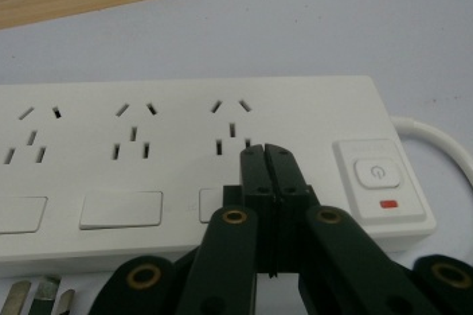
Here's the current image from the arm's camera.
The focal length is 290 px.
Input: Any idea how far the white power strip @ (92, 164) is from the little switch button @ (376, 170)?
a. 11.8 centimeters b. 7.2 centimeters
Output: a
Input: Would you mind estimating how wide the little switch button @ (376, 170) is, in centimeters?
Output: 1.8 centimeters
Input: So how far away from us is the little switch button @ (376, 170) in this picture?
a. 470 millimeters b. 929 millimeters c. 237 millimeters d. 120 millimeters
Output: d
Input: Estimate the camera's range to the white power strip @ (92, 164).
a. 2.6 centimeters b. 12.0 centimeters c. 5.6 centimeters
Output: b
